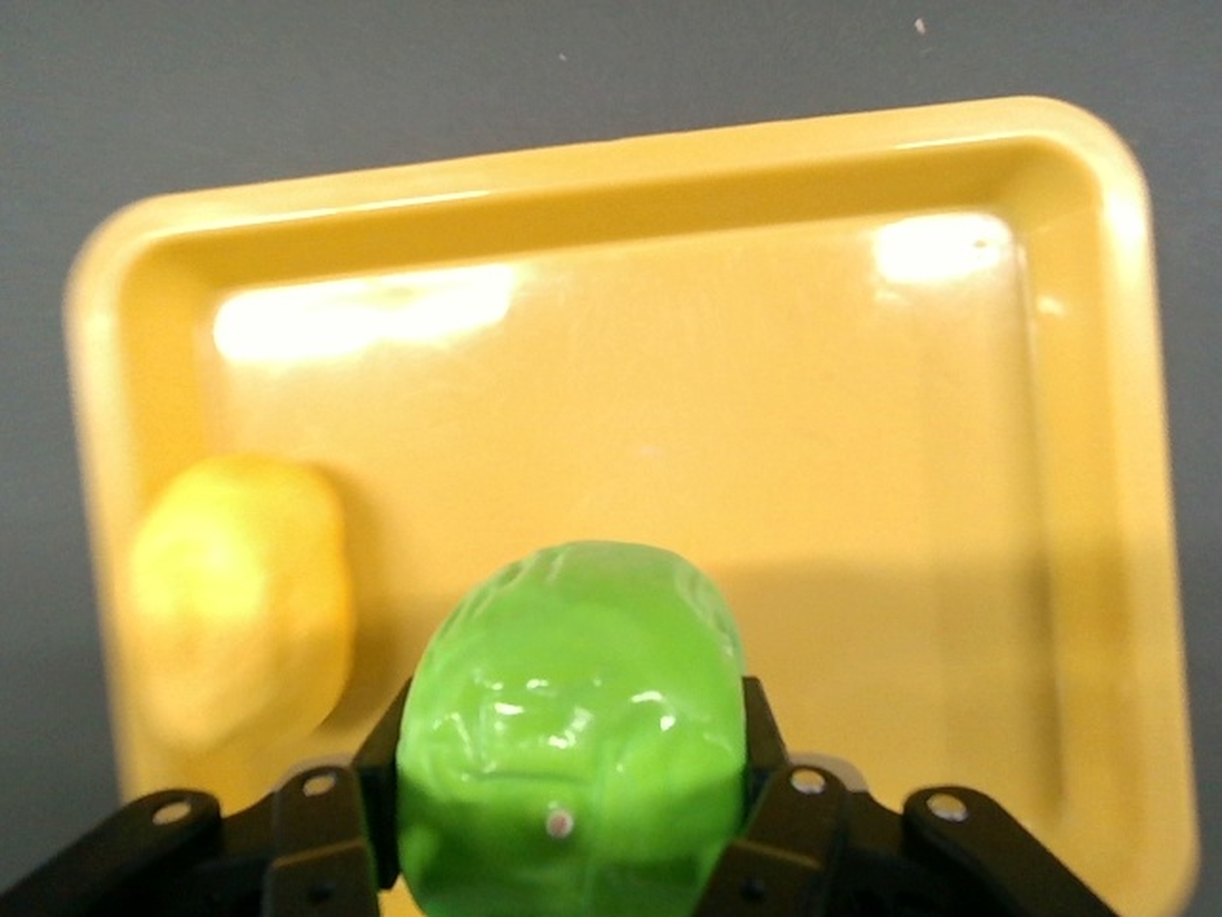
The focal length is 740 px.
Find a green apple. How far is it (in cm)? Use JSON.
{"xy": [569, 736], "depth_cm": 11.9}
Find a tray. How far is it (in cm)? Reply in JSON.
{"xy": [762, 383], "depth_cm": 24.8}
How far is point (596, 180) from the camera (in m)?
0.222
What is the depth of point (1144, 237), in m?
0.217
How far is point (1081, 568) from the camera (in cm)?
23.8
